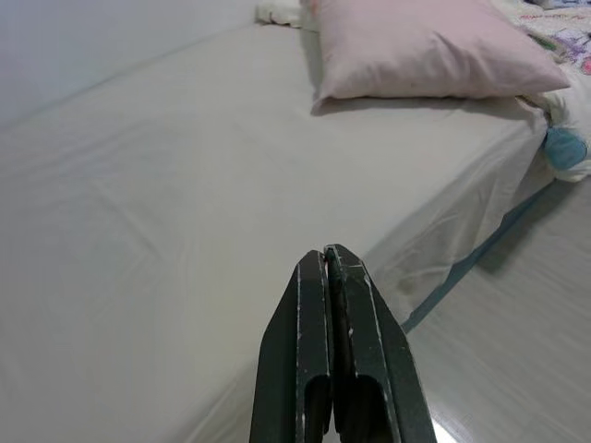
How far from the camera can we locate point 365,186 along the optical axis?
21.54 inches

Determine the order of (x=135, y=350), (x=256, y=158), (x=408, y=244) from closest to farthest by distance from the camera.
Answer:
(x=135, y=350) → (x=408, y=244) → (x=256, y=158)

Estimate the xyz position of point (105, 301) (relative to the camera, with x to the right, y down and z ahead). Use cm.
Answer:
(-25.7, 11.1, 48.9)

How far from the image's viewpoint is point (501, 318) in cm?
86.3

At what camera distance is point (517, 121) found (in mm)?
641

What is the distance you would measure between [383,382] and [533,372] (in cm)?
93.6

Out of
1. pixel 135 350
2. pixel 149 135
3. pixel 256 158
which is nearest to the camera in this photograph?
pixel 135 350

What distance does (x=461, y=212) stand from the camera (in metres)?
0.59

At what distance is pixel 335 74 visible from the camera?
62.5cm

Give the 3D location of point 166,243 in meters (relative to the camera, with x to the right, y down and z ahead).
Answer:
(-0.192, 0.036, 0.534)

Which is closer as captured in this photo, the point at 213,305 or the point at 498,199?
the point at 213,305

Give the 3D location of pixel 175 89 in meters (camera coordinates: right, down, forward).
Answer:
(-0.277, -0.285, 0.828)

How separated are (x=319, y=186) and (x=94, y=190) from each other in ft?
1.31

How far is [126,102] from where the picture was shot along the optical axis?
824 mm

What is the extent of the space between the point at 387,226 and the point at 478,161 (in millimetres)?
206

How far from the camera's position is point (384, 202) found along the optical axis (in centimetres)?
52.6

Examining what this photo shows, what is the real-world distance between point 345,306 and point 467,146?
1.930 ft

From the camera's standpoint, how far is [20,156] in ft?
2.54

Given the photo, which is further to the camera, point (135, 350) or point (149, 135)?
point (149, 135)

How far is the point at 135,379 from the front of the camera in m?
0.42

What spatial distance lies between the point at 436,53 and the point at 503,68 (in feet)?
0.36

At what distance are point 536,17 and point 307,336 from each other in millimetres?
1150

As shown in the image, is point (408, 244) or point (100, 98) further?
point (100, 98)
